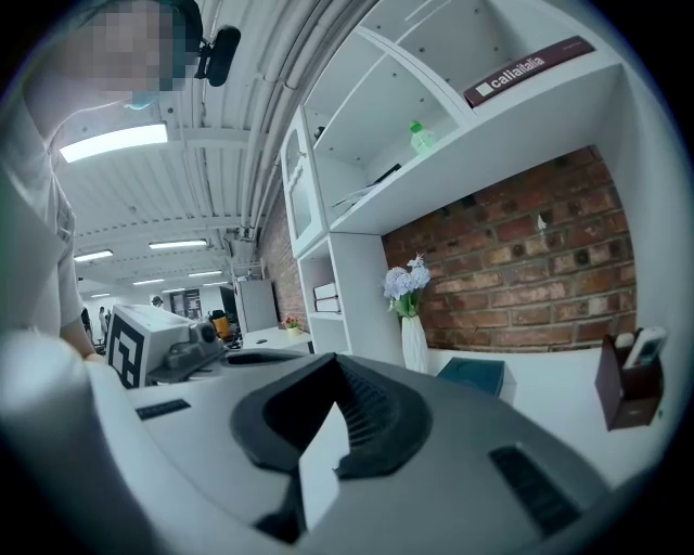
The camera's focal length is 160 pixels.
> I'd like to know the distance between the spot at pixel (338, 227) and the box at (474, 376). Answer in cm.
roughly 51.8 cm
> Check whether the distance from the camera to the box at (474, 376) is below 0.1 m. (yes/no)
no
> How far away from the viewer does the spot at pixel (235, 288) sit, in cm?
roughly 236.9 cm
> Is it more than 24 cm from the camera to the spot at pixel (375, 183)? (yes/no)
yes
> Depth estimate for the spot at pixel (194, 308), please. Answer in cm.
roughly 346.9 cm
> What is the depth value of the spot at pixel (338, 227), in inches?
roughly 17.7 in
